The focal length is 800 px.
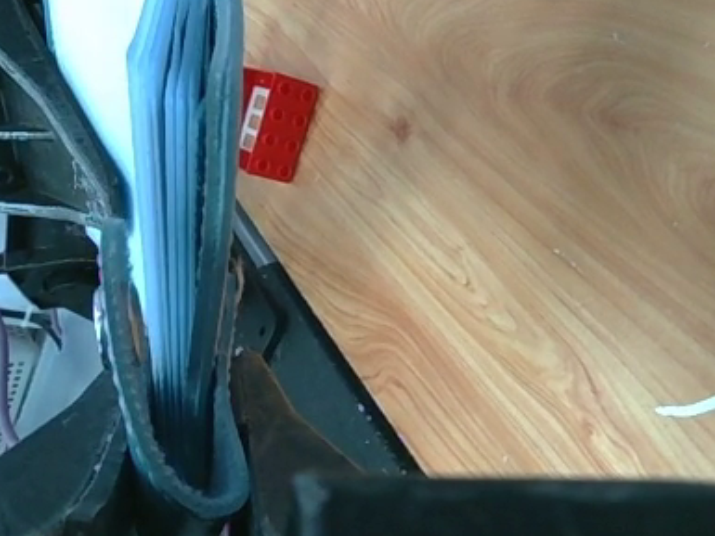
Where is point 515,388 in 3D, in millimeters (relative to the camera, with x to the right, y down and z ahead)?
(63, 50, 342)

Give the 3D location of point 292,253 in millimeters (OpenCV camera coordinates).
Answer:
(-42, -9, 494)

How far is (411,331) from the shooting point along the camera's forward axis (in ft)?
1.301

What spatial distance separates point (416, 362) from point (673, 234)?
0.446 ft

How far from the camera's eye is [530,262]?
347 mm

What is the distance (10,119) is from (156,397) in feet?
0.569

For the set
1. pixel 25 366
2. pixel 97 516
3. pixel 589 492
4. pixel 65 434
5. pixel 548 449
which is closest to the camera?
pixel 589 492

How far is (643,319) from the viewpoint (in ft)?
0.994

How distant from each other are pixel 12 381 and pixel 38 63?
2.524 ft

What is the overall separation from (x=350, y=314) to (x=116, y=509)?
1.208ft

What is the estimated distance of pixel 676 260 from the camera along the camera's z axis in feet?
0.973

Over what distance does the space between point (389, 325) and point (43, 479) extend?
1.103ft

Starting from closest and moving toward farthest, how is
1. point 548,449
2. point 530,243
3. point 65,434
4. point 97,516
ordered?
point 97,516
point 65,434
point 548,449
point 530,243

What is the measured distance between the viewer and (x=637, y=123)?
31.8 cm

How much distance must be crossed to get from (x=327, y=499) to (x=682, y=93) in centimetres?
30.3

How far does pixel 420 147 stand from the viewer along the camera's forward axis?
414 mm

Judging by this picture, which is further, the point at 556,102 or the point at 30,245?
the point at 30,245

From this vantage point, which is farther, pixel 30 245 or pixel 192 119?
pixel 30 245

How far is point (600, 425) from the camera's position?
0.309 m

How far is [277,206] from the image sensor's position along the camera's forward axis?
20.32 inches

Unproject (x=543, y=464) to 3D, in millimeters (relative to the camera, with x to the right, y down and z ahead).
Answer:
(70, 77, 326)

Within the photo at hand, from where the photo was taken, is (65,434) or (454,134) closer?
(65,434)

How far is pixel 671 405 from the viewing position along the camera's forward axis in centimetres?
29.0
